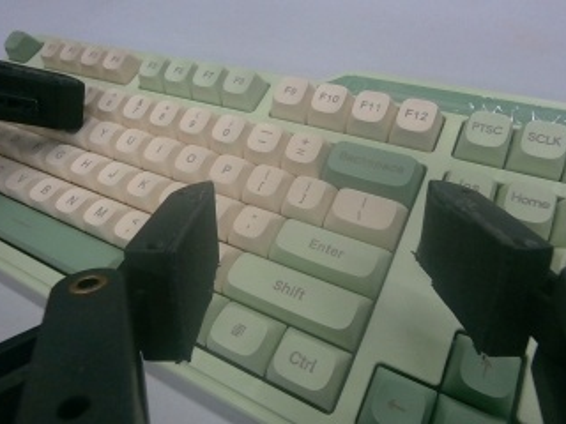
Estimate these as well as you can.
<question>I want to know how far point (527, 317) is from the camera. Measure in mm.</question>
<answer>Approximately 73 millimeters.</answer>
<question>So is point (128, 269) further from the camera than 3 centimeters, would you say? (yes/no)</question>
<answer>Yes.</answer>
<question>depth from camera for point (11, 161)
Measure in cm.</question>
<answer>Approximately 20.0 centimeters.</answer>
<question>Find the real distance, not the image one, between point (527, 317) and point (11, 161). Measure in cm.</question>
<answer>Approximately 23.1 centimeters.</answer>
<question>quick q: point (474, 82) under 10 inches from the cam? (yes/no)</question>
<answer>Yes.</answer>
